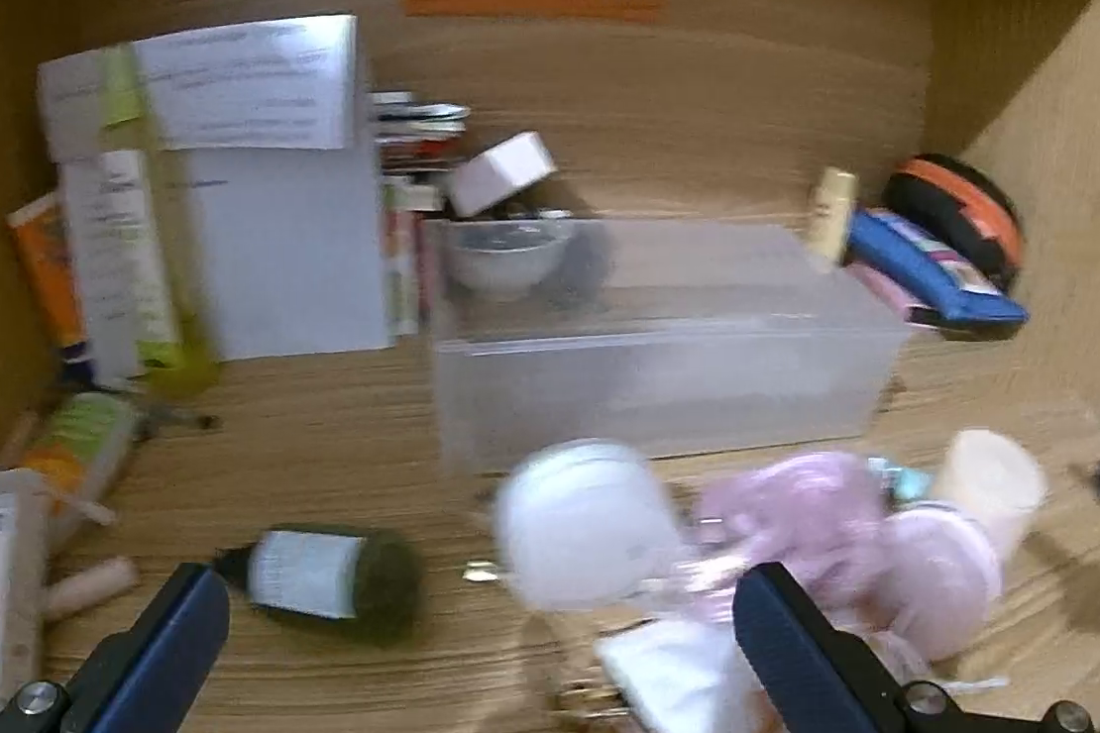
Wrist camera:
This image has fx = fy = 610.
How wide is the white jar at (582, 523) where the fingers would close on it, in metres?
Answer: Looks like 0.064 metres.
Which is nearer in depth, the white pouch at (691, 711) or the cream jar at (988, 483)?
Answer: Pretty sure it's the white pouch.
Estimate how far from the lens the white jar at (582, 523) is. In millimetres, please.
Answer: That's 198 millimetres.
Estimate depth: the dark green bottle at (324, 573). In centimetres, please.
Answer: Approximately 18.5 centimetres.
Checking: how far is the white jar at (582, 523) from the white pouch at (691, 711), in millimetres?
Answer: Approximately 72 millimetres.
